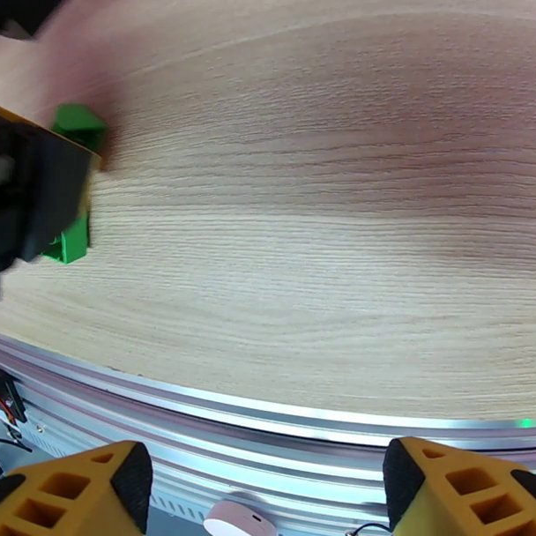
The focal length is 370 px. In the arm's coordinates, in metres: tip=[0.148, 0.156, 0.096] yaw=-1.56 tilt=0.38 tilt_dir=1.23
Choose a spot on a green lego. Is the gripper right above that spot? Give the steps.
Green lego: at (78, 123)
Where the gripper would land: (337, 320)
Error right in the picture: about -0.136 m
Error up in the picture: about 0.097 m
Picture right, in the arm's axes = (cos(yaw), sin(yaw)) = (cos(-1.56), sin(-1.56)) = (0.011, -1.000)
Picture up, in the arm's axes = (-sin(yaw), cos(yaw)) = (1.000, 0.011)
Move = error right * picture right + error up * picture up = -0.136 * (0.011, -1.000) + 0.097 * (1.000, 0.011) = (0.096, 0.137) m
New position = tip + move = (0.148, 0.156) + (0.096, 0.137) = (0.244, 0.293) m
Distance to move = sqrt(0.096^2 + 0.137^2) = 0.167 m
Lined up (within 0.02 m)? 0.167 >= 0.02, so no
